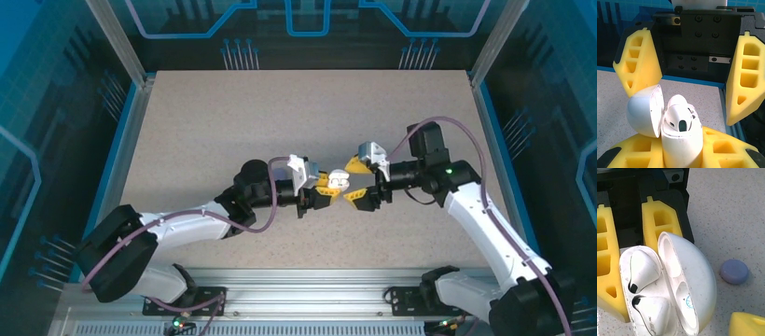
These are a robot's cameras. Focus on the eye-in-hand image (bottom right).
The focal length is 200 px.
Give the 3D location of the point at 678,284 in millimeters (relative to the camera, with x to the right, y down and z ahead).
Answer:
(-1, 14, 90)

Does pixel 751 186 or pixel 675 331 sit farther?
pixel 751 186

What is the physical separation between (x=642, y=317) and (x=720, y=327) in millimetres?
273

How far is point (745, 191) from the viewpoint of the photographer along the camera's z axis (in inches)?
22.64

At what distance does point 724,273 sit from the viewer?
1.243 feet

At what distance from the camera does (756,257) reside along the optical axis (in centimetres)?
42.5

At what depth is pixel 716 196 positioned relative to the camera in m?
0.56

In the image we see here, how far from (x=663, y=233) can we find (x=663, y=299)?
0.03 meters

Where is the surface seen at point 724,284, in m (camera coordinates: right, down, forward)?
(0.077, 0.060, 0.383)

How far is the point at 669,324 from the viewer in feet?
0.29

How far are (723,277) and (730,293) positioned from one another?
0.03 meters

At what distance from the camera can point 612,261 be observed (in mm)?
103

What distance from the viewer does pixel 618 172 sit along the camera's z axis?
128 mm

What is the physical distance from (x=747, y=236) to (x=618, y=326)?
32.2 centimetres

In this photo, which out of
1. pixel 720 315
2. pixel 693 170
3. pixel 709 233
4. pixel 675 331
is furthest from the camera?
pixel 693 170

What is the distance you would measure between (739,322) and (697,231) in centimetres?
39.2

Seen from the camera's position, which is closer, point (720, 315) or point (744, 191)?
point (720, 315)

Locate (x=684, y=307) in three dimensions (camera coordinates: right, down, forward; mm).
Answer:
(1, 24, 88)

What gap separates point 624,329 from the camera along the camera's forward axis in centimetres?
32.2

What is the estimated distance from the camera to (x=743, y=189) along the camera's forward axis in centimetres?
58.3

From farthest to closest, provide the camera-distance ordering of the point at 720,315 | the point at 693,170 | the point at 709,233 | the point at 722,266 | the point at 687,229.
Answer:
the point at 693,170 > the point at 709,233 > the point at 722,266 > the point at 720,315 > the point at 687,229

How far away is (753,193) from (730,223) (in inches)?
5.72

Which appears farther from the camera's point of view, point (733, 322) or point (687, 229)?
point (687, 229)
